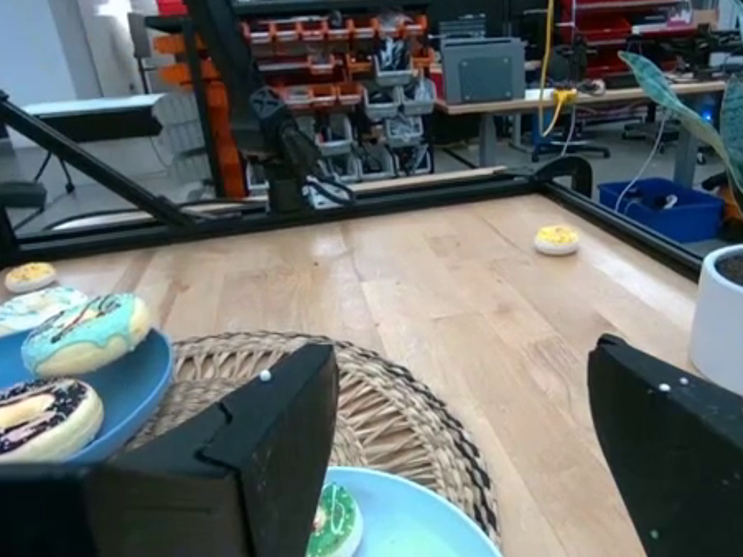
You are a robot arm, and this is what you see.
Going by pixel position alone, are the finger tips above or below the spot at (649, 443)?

The finger tips appear above the spot at (649, 443) in the image.

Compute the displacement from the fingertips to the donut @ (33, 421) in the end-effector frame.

The move is 9.1 inches to the left, 5.3 inches down and 6.3 inches forward.

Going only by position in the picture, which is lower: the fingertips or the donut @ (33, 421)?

In the picture, the donut @ (33, 421) appears lower than the fingertips.

